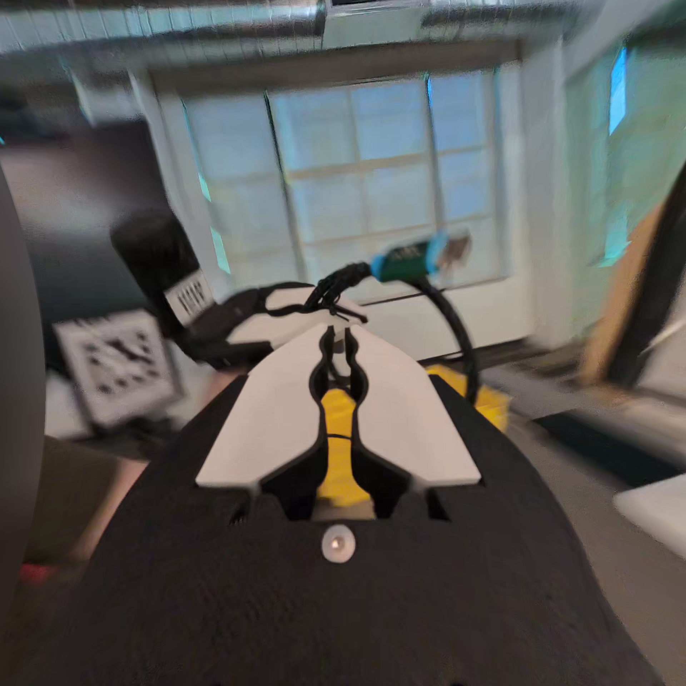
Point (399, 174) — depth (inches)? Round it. 114 inches
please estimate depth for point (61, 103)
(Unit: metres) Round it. 2.08 metres
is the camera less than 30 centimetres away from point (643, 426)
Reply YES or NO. NO
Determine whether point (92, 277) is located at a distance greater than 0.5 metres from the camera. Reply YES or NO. YES
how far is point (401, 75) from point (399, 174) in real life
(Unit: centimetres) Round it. 83 centimetres
